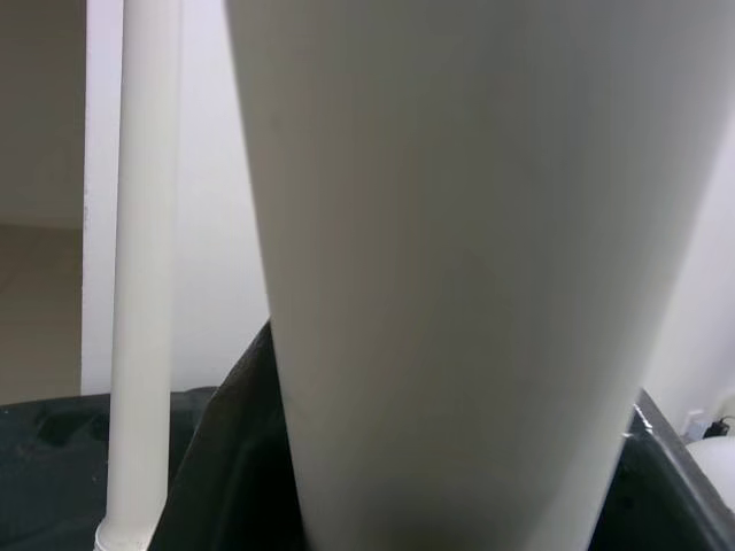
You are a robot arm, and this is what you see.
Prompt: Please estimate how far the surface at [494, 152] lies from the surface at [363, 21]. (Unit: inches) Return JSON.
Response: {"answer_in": 0.7}

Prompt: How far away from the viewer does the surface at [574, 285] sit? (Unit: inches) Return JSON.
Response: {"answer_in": 2.1}

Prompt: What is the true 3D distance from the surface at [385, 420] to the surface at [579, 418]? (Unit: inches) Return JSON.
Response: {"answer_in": 1.0}

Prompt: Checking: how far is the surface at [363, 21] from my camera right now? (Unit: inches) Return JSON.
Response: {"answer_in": 1.8}

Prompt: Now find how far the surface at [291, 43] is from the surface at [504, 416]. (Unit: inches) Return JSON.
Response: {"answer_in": 1.9}

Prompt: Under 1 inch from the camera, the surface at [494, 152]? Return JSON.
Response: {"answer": false}

